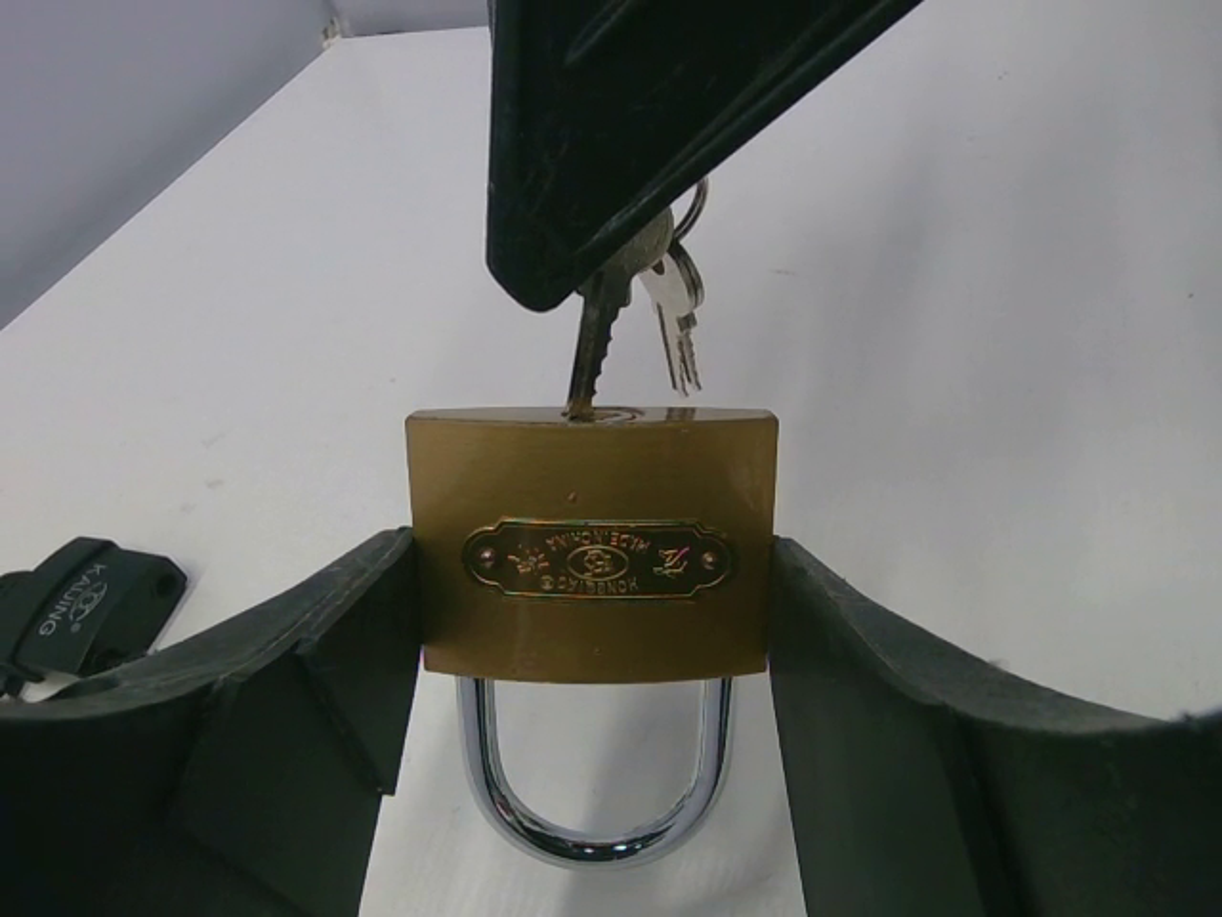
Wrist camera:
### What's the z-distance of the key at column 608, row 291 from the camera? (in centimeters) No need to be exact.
The depth is 13 centimeters.

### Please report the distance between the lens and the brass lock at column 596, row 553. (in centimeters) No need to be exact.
Looks like 13 centimeters.

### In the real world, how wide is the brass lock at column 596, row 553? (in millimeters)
Probably around 64 millimeters.

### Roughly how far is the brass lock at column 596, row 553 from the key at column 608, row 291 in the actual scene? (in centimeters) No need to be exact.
5 centimeters

